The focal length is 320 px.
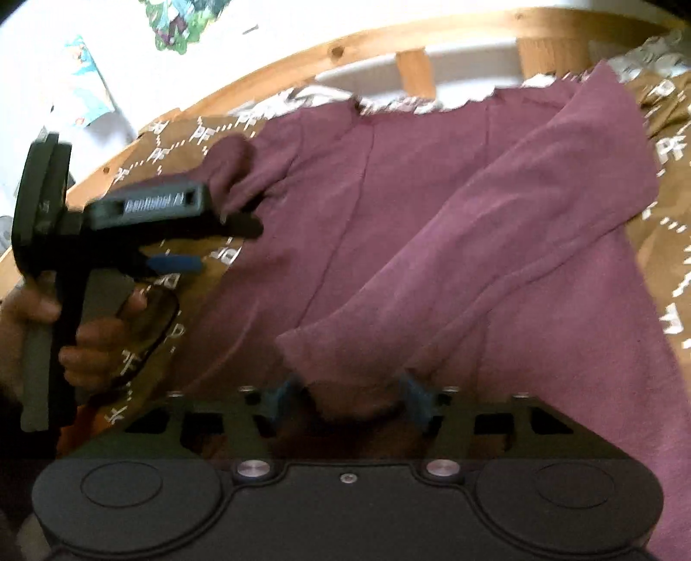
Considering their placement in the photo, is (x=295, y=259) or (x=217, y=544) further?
(x=295, y=259)

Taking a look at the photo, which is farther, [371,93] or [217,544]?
[371,93]

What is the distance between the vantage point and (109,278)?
6.85 inches

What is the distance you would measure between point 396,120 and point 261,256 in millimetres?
206

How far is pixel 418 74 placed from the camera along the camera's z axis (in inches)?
15.48

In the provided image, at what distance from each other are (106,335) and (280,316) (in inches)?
5.10

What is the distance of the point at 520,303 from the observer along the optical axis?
15.3cm

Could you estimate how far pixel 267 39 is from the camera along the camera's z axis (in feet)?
1.458

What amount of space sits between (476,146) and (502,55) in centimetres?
29.2

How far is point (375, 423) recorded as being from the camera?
0.448ft

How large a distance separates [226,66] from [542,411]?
2.356 ft

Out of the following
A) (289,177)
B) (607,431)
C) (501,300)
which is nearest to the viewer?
(607,431)

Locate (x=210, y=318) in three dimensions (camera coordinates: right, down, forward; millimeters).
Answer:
(-116, 18, 251)

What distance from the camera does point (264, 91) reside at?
466 millimetres

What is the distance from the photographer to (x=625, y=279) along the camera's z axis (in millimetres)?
138

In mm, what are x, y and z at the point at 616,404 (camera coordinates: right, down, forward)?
(123, 50, 104)

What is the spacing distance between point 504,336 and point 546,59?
0.448 m

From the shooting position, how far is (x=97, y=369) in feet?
0.564

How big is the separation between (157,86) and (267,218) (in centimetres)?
61.0

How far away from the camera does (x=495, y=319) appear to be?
0.155 meters

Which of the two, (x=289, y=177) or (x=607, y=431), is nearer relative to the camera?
(x=607, y=431)

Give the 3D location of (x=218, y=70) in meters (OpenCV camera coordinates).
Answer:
(-0.268, -0.466, 0.503)

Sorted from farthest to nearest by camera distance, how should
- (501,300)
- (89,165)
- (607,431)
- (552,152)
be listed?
(89,165)
(552,152)
(501,300)
(607,431)
